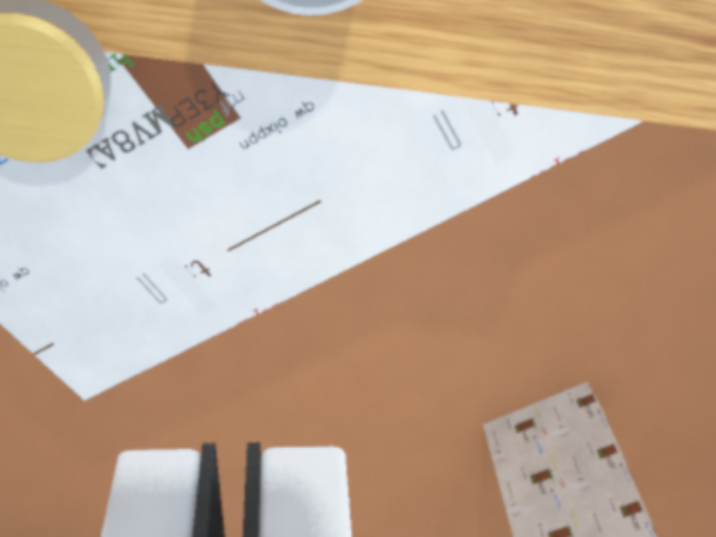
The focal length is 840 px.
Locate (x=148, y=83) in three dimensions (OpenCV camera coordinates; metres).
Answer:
(-0.121, -0.106, 0.481)

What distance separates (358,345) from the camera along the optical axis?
1.720 metres

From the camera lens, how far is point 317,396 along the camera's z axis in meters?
1.797

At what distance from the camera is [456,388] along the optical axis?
181.4 cm

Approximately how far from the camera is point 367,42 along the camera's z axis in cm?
47.9

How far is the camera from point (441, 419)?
186.7cm

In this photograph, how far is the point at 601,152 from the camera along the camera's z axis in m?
1.505

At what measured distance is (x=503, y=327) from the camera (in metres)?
1.724

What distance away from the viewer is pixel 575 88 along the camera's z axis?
50.7 cm

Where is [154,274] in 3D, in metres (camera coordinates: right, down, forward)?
(-0.138, 0.004, 0.559)
